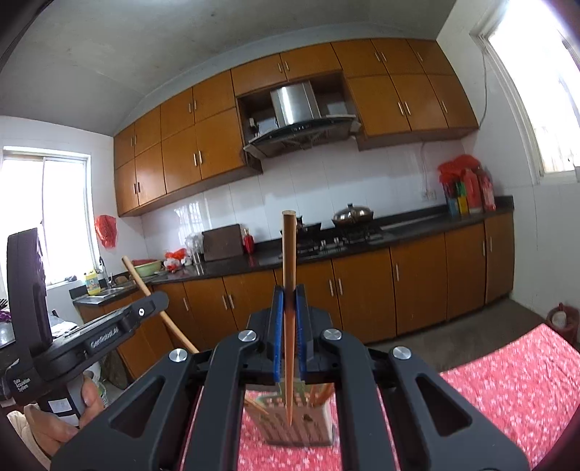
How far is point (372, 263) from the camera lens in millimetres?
1260

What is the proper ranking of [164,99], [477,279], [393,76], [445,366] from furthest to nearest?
[164,99], [393,76], [477,279], [445,366]

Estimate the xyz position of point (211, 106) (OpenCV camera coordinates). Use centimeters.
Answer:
(-63.5, -105.3, 152.7)

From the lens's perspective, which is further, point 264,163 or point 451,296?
point 264,163

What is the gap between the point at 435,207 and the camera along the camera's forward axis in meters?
1.615

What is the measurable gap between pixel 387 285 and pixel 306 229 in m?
0.629

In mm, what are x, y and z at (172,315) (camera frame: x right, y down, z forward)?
(-961, 652, 1570)

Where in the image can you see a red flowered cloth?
[515,395]

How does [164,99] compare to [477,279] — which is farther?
[164,99]

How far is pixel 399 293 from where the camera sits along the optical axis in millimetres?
1251

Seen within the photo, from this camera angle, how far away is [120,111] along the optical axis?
1.580m

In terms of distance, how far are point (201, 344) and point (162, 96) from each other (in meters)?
2.308

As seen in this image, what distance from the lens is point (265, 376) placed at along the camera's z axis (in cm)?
6.2

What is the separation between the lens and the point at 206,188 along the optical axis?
188.5cm

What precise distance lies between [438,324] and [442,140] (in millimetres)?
1549

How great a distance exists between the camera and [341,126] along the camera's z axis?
1.399m

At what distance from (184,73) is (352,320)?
2550 mm

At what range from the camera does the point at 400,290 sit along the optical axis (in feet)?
4.091
